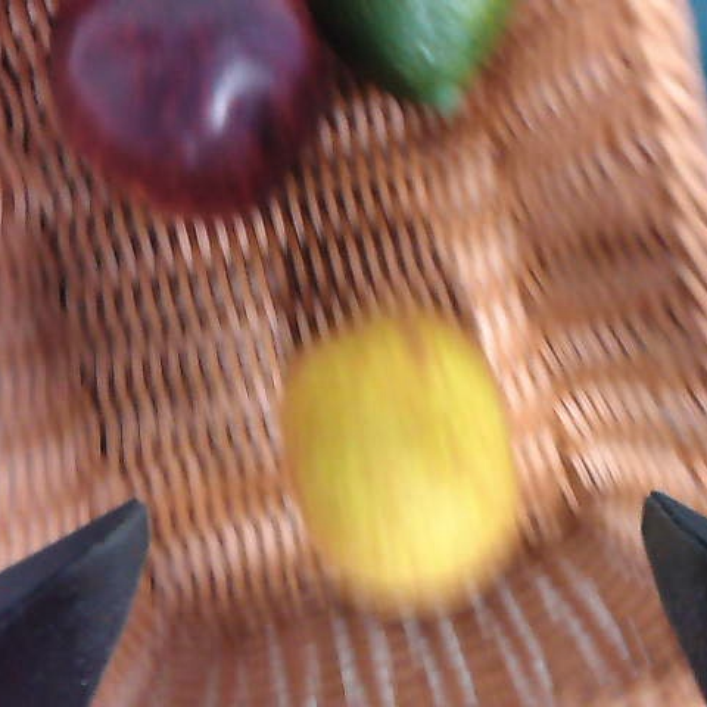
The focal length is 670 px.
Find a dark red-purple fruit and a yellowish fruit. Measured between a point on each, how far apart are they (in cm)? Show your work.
Dark red-purple fruit: pixel (189, 96), depth ≈ 13.8 cm
Yellowish fruit: pixel (401, 458), depth ≈ 15.4 cm
Offset across the image ≈ 8.9 cm
Depth offset = 15.4 − 13.8 = 1.6 cm
Total distance = √(offset across the image² + depth offset²) = √(8.9² + 1.6²) = 9.0 cm
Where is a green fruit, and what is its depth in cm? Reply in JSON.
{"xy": [417, 36], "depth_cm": 15.5}
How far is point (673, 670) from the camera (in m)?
0.153
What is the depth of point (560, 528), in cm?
20.4
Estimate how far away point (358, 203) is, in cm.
19.5
